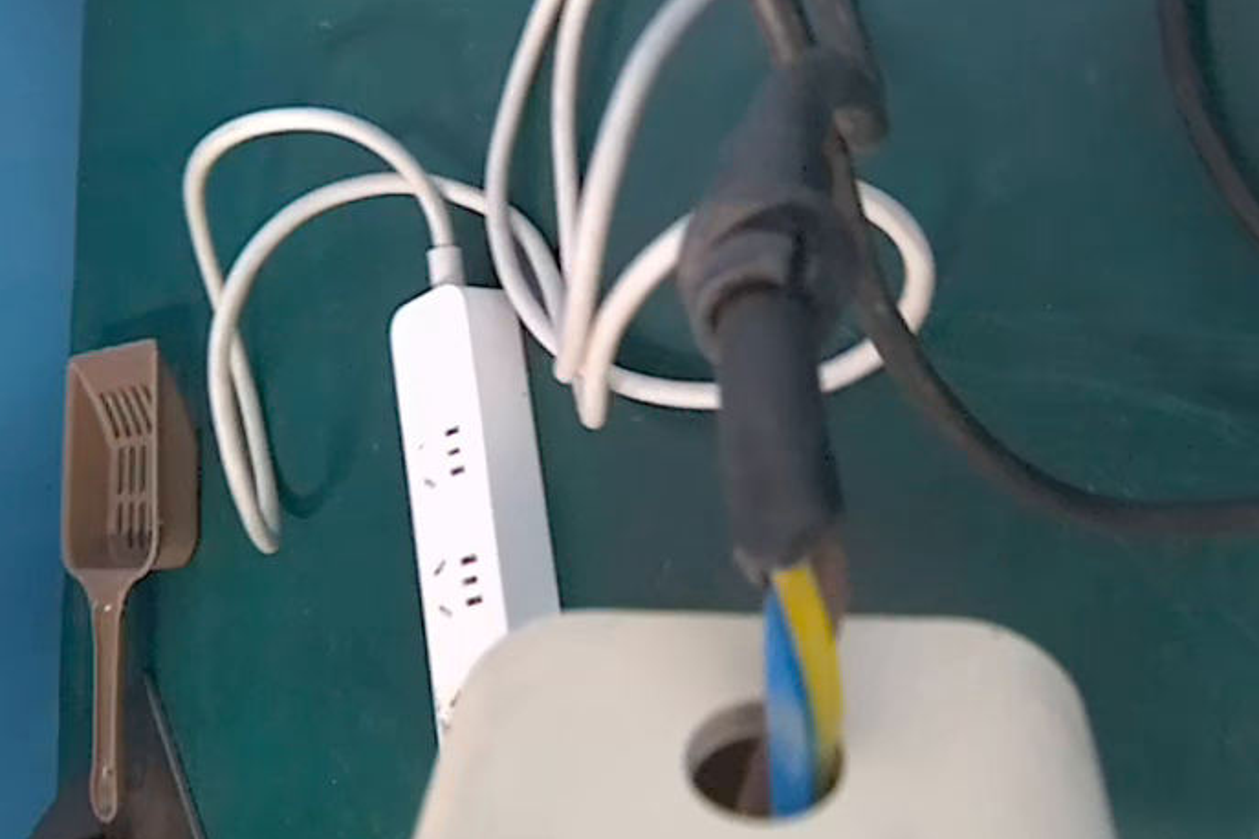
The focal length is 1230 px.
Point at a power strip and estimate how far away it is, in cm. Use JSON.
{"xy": [459, 348], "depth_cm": 42.6}
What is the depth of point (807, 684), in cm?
7.5
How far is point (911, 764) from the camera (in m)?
0.076
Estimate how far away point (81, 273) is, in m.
0.639
